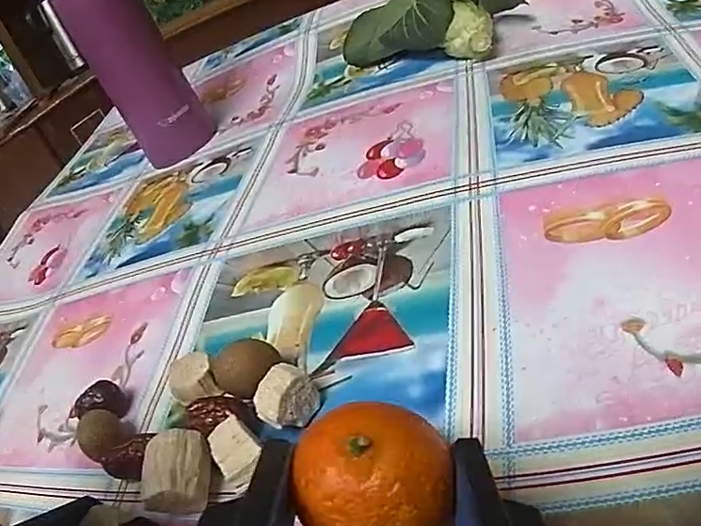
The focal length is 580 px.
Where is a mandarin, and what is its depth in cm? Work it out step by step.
Location: (373, 480)
Edges: (293, 482), (451, 482)
Size in the image = 451 - 293 = 158 px
Physical size ≈ 3.0 cm
Distance from the camera = focal length * physical size / size in the image = 580 * 3.0 / 158 = 11.0 cm
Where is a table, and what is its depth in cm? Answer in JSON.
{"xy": [658, 276], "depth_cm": 19.0}
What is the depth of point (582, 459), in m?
0.156
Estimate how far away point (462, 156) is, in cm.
28.9
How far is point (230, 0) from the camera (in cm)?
115.0
